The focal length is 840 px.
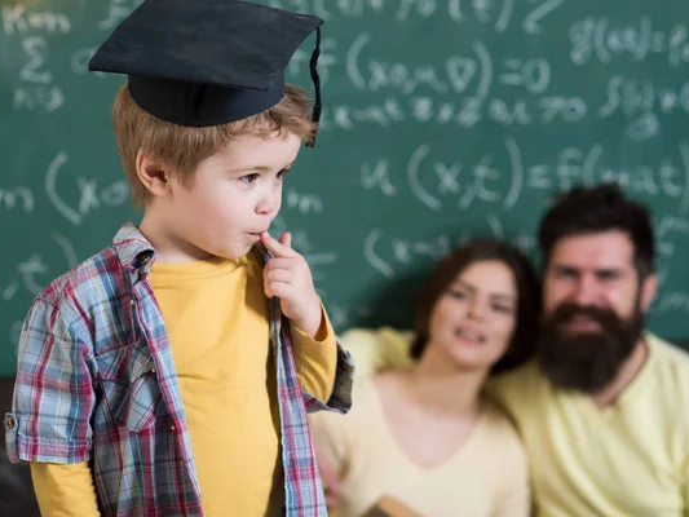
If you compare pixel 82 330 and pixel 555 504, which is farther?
pixel 555 504

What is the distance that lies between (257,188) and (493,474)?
125 cm

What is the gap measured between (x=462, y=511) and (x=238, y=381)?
107 cm

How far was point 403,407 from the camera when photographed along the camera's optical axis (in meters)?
2.07

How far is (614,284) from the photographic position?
80.2 inches

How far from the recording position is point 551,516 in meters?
2.02

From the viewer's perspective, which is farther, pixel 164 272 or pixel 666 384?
pixel 666 384

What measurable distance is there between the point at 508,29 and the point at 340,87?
1.51 ft

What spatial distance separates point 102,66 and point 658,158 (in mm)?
1772

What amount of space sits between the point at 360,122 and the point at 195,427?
1.21 m

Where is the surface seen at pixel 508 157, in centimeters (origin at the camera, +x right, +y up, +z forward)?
(43, 27, 223)

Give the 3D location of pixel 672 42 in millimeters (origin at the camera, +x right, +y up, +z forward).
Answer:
(872, 575, 2243)

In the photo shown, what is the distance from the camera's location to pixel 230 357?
110 centimetres

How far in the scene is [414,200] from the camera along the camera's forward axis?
221 cm

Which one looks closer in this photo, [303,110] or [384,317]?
[303,110]

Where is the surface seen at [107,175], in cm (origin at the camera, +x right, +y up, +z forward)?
(-57, 20, 202)

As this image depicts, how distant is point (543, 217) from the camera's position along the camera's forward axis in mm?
2139

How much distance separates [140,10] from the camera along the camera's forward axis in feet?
3.30

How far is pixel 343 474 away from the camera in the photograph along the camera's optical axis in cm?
200

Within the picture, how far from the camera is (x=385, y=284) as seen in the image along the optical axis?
7.39 ft

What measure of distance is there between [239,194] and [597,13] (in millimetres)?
1515
